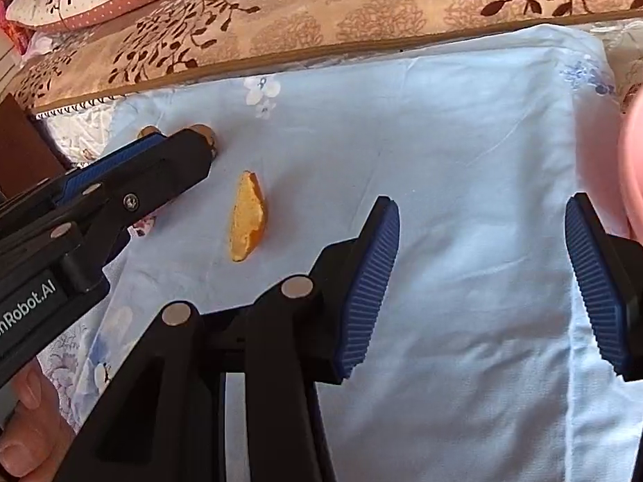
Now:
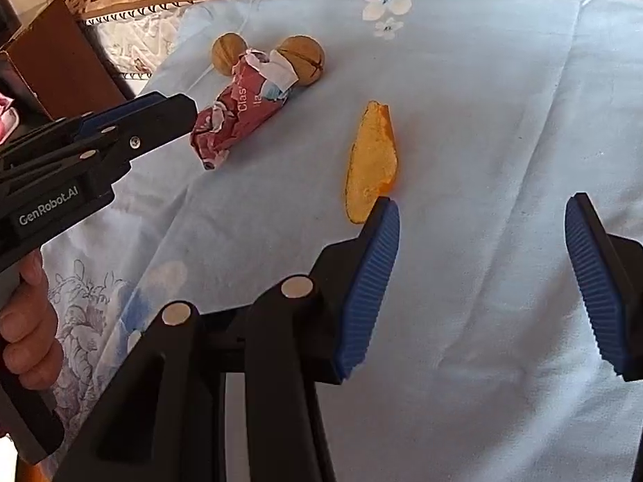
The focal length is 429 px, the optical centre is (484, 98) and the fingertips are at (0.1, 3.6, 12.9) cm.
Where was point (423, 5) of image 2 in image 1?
[289, 87]
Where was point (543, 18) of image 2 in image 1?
[378, 84]
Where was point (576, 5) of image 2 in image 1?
[403, 69]
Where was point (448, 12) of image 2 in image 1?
[308, 90]
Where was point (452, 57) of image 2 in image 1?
[310, 127]
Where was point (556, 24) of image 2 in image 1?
[388, 88]
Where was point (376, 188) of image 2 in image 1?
[249, 235]
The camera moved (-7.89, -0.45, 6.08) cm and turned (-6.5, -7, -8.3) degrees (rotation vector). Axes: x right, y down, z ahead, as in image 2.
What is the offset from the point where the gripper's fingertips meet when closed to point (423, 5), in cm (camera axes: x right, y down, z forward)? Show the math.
Match in image 1: (289, 87)
Lens distortion: too large to triangulate
Depth ≈ 31.3 cm
Right of the camera ≈ -4.6 cm
Down from the camera ≈ -7.0 cm
Offset = (right, down, depth) - fingertips = (-4.6, -7.0, 31.3) - (0.1, 3.6, 12.9) = (-4.7, -10.6, 18.4) cm
Between the fingers? no
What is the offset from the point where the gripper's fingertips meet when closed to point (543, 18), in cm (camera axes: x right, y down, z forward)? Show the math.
Match in image 1: (378, 84)
Lens distortion: small
With the camera's turn undone = (378, 84) rotated by (6.5, 7, 8.3) degrees = (438, 25)
Shift in x = 438 - 543 = -105 px
Pixels from centre = 438 - 484 = -46 px
Depth = (focal length * move right - pixels from centre * move ahead) / shift = (429 * (-7.89) - (-46) * 6.08) / (-105) = (-3384.81 - (-279.68)) / (-105) = -3105.13 / (-105) = 29.6 cm
Right of the camera = (x - centre x) * depth / focal length = (543 - 484) * 29.6 / 429 = 4.1 cm
Down from the camera = (y - centre y) * depth / focal length = (18 - 98) * 29.6 / 429 = -5.5 cm
Offset = (right, down, depth) - fingertips = (4.1, -5.5, 29.6) - (0.1, 3.6, 12.9) = (4.0, -9.1, 16.7) cm
Between the fingers? no
